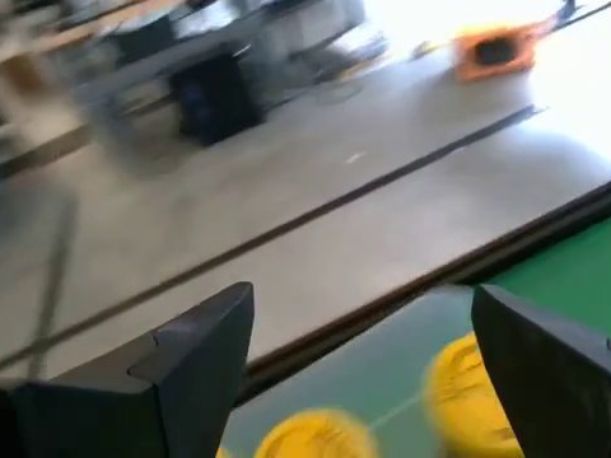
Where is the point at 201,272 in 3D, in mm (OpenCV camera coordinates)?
(-421, 180, 1706)

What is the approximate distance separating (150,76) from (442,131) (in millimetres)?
1645

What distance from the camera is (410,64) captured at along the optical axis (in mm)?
2598

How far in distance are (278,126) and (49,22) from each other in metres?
1.349

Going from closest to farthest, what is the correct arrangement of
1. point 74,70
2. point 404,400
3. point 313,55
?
point 404,400
point 74,70
point 313,55

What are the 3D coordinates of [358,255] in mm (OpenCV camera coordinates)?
(197, 97, 1518)

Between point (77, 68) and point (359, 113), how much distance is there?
62.78 inches

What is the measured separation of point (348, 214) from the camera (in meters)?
1.703

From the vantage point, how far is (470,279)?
31.6 centimetres

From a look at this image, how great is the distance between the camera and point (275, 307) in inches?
57.02

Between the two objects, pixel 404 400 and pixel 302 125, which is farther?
pixel 302 125

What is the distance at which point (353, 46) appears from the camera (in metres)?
2.768

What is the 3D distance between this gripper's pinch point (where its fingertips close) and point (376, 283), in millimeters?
1318

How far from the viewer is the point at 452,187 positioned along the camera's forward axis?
1.633 m

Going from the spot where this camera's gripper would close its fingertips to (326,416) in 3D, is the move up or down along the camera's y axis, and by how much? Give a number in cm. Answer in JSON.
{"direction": "down", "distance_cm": 5.5}

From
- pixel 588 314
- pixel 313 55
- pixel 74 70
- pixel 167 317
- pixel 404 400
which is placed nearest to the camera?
pixel 404 400

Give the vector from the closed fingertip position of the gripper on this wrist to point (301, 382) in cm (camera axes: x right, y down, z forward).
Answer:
(-1.8, 6.2, 11.2)

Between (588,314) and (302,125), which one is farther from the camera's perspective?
(302,125)

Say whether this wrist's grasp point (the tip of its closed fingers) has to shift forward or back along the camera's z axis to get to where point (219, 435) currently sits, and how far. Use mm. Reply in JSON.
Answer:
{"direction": "back", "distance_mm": 22}

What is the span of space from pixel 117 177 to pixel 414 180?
1839 millimetres

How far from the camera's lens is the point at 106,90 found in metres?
2.383

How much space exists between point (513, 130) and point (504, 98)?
30.5 centimetres

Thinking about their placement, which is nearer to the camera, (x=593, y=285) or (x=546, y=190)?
(x=593, y=285)

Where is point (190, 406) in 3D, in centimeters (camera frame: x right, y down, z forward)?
(-2.0, 3.0, 7.1)

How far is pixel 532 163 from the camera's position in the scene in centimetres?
160.1

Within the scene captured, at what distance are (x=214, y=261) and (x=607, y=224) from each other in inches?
61.06

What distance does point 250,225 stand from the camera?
184.0 cm
